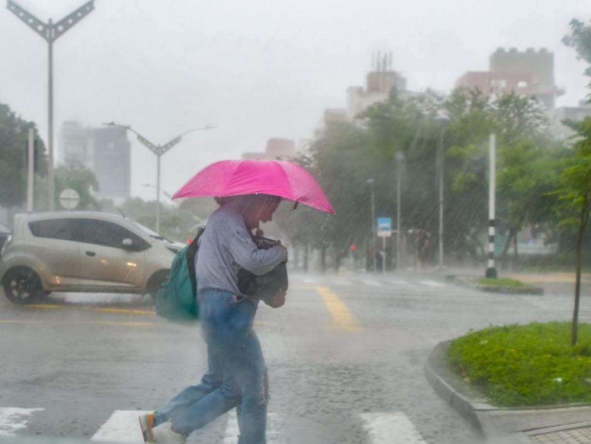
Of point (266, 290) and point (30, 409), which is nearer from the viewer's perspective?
point (266, 290)

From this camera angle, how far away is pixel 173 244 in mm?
14584

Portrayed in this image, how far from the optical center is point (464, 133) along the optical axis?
45104 millimetres

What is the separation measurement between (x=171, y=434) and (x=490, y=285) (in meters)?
19.2

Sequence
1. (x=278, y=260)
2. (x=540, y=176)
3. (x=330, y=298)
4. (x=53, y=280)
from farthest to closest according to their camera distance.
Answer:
(x=540, y=176)
(x=330, y=298)
(x=53, y=280)
(x=278, y=260)

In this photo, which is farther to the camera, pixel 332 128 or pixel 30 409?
pixel 332 128

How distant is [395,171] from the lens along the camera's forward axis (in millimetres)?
43837

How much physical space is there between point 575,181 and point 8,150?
1512 inches

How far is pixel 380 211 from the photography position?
1924 inches

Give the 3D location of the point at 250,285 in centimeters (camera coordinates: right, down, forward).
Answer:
(-24, 34, 464)

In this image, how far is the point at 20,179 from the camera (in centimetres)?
4390

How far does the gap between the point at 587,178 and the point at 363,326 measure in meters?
5.23

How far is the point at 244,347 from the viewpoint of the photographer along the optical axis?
15.4 ft

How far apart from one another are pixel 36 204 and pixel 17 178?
310 inches

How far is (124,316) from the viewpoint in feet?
43.2

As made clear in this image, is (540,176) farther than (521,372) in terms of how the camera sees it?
Yes

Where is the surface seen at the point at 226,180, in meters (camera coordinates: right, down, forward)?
(-0.38, -0.23, 4.89)

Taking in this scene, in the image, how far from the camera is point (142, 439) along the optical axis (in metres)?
5.95

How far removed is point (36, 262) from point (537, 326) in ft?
26.0

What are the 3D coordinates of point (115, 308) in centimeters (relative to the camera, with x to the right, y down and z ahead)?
(-288, 139, 1409)

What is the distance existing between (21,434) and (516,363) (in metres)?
4.08

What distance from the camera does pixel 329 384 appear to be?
8.24 meters

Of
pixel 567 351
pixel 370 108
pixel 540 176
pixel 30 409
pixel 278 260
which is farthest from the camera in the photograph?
pixel 370 108
